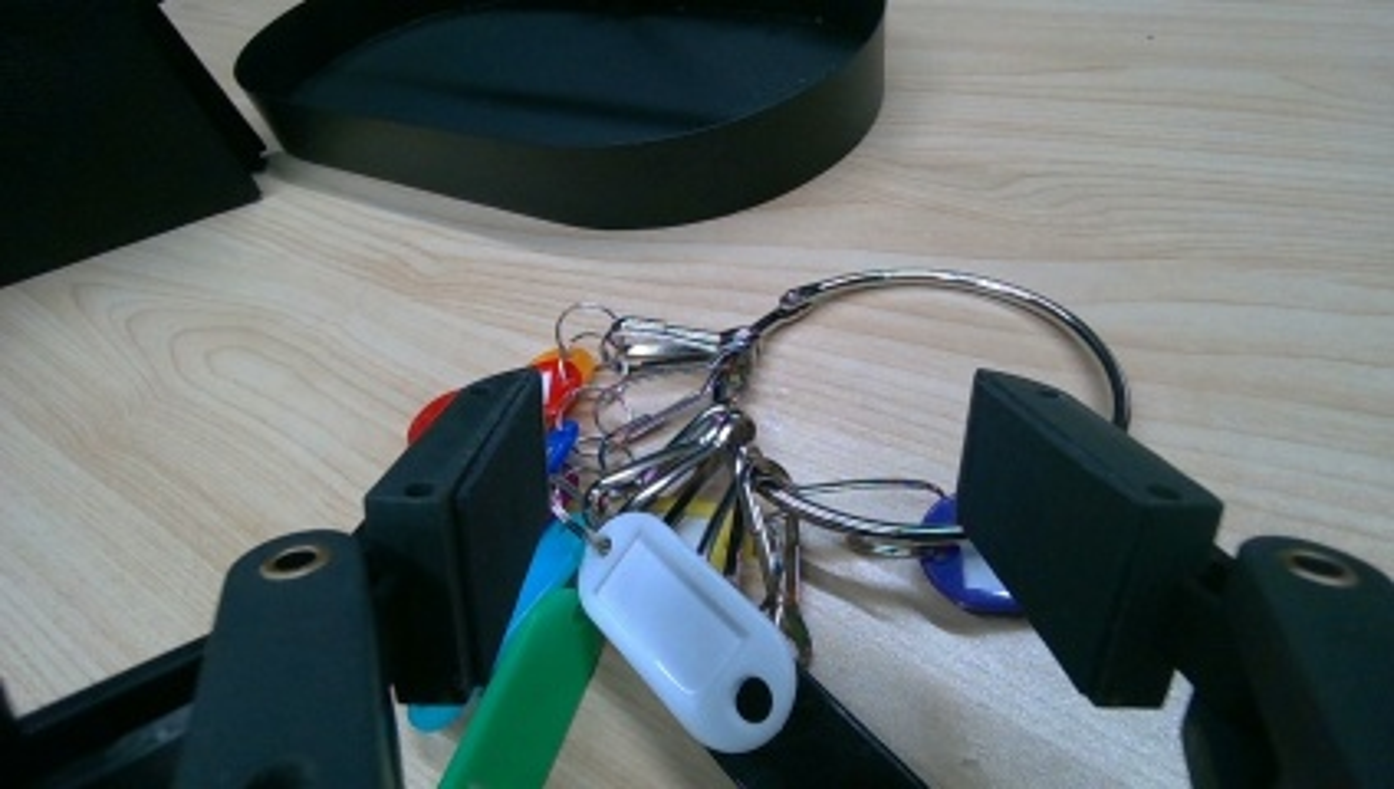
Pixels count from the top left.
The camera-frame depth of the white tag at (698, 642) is 4.5 in.
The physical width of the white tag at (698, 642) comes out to 0.8 in.
